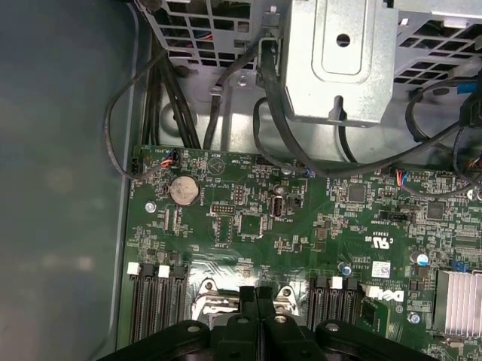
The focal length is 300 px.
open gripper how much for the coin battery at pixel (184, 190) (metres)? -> I'd put it at 0.021 m.
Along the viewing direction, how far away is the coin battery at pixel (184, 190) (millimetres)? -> The camera is 207 mm from the coin battery at pixel (184, 190).
